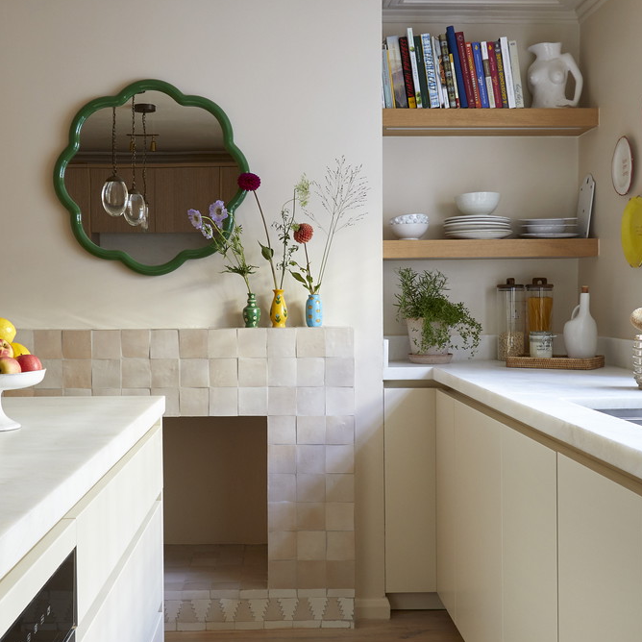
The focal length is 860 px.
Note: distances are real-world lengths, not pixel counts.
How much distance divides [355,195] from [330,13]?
0.67 m

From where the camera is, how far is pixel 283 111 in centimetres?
322

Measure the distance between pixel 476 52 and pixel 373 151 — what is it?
0.63 m

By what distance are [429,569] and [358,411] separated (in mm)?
650

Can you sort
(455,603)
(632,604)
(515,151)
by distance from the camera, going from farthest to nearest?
(515,151) > (455,603) > (632,604)

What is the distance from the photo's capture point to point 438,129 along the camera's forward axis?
345 cm

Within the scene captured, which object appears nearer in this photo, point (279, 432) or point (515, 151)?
point (279, 432)

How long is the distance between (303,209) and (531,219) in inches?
40.3

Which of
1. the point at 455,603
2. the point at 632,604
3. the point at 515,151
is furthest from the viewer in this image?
the point at 515,151

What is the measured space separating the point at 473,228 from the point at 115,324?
1454 millimetres

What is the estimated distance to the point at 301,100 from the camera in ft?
10.6

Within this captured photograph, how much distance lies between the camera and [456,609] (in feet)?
9.30

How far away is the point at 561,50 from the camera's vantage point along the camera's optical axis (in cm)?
372

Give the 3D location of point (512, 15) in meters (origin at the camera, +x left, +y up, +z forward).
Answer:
(-0.80, 1.27, 3.69)

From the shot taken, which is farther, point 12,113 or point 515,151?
point 515,151

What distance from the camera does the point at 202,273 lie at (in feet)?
10.5

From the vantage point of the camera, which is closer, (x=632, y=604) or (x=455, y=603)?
(x=632, y=604)

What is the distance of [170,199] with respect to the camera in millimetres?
3207

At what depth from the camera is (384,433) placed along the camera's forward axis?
320 cm

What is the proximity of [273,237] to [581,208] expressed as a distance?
1335mm

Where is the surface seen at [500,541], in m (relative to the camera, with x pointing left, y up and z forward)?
(-0.46, -0.57, 2.24)

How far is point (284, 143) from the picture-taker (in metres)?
3.22

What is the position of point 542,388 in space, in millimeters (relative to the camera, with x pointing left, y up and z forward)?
(-625, -192, 2461)
